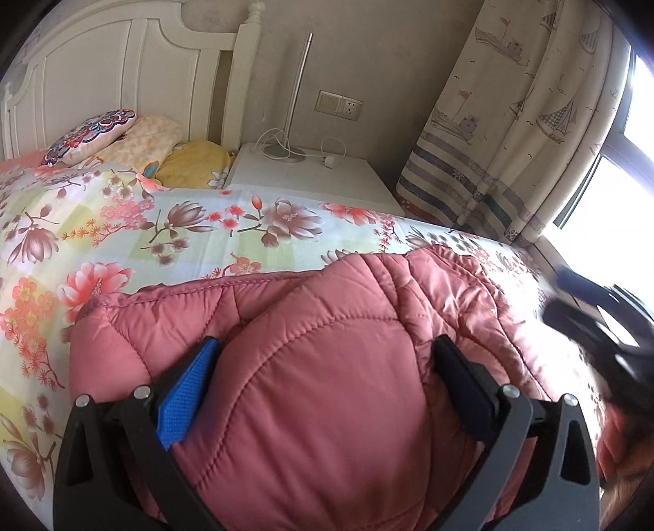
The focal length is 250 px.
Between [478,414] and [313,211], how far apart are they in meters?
0.30

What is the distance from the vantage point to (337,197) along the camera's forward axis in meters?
0.70

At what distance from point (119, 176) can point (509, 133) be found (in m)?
0.86

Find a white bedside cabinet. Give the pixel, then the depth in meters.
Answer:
(310, 180), 0.733 meters

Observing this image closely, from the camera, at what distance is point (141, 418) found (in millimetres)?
47

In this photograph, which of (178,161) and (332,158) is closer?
(178,161)

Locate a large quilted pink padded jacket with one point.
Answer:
(327, 368)

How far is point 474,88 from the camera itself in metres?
0.54

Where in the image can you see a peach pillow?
(143, 139)

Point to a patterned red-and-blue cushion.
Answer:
(88, 134)

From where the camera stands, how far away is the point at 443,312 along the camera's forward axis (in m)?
0.11

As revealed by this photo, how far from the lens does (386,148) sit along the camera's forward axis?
3.232 ft

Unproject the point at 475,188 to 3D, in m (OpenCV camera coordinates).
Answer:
(0.453, -0.242, 0.638)

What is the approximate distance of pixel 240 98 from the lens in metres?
0.71

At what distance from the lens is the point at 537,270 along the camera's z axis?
44.3 cm

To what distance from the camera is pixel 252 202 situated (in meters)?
0.31

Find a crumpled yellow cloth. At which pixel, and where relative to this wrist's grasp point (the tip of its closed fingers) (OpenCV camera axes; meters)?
(193,163), offset (-0.404, -0.357, 0.522)

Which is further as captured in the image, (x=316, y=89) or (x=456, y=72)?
(x=316, y=89)

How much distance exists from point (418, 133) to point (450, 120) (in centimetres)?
32.7

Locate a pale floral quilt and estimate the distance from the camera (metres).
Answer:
(171, 245), 0.224 metres

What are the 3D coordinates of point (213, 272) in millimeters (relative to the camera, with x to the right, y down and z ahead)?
(-104, 3, 218)

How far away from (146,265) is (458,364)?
25.5 centimetres

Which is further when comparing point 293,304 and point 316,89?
point 316,89
